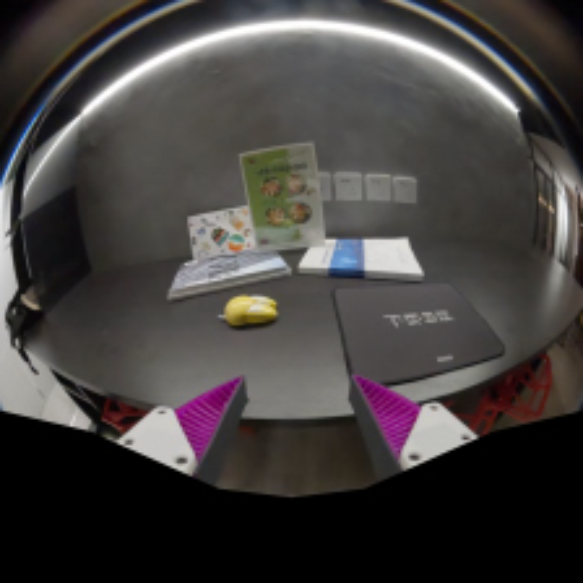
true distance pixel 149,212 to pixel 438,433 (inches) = 36.8
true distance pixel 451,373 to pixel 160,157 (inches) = 38.4
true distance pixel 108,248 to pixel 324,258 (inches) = 36.3
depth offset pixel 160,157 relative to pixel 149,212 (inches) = -3.7
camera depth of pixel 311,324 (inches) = 14.8
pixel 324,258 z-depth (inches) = 22.4
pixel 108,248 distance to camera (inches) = 29.3
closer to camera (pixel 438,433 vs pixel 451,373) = pixel 438,433
